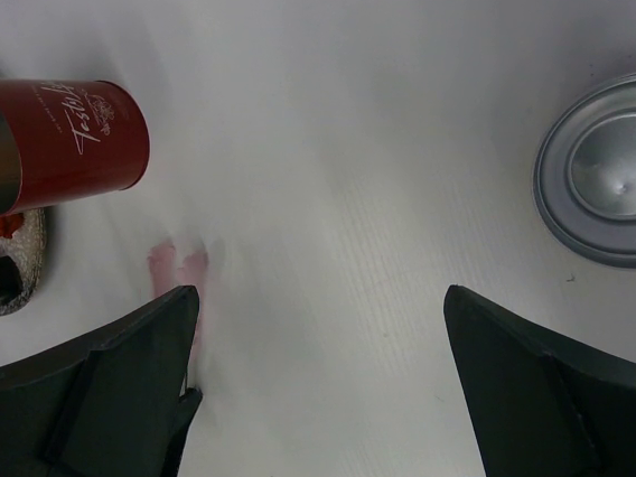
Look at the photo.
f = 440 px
how about pixel <545, 30>, is it farther than 40 cm from the camera
(Y/N)

N

how about pixel <75, 43>, is it farther than 20 cm from the camera
(Y/N)

Y

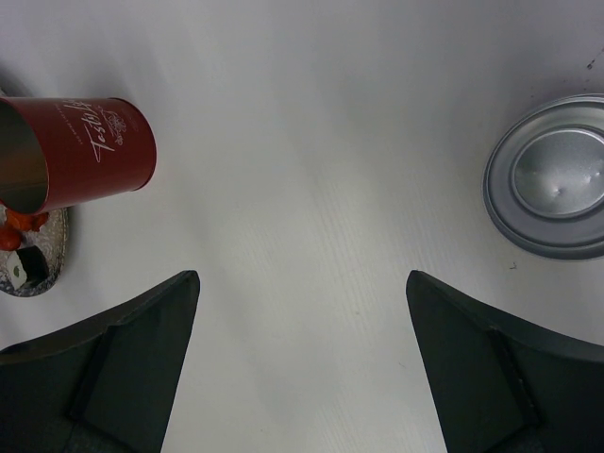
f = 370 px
how about pixel <309, 128>, is it farther than 20 cm from the camera
(Y/N)

Y

how about pixel <532, 184>, is it farther than 10 cm from the camera
(Y/N)

Y

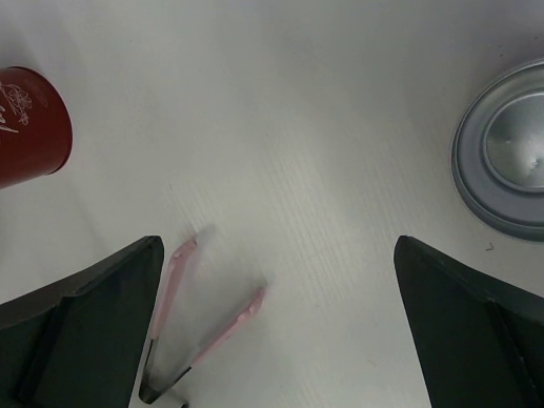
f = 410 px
how about pixel <339, 82>, is it farther than 40 cm from the camera
(Y/N)

N

how about pixel <309, 216>, is it farther than 59 cm from the camera
(Y/N)

N

